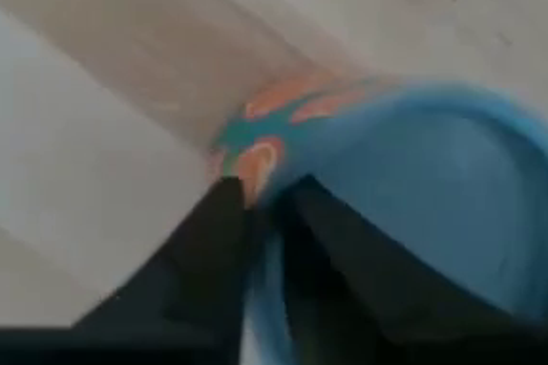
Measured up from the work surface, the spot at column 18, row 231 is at 0mm.
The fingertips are 53mm off the work surface.
